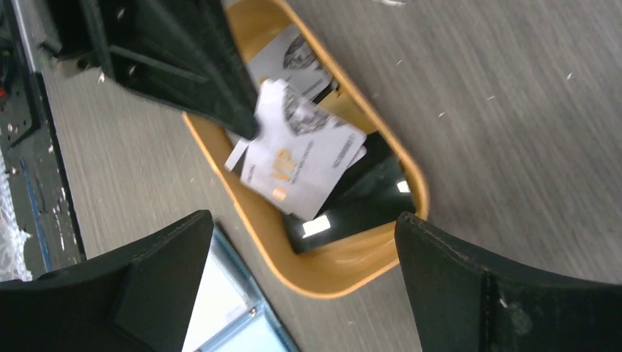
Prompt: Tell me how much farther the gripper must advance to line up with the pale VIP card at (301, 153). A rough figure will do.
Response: Looks like 0.03 m.

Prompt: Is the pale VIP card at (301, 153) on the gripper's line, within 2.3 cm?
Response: yes

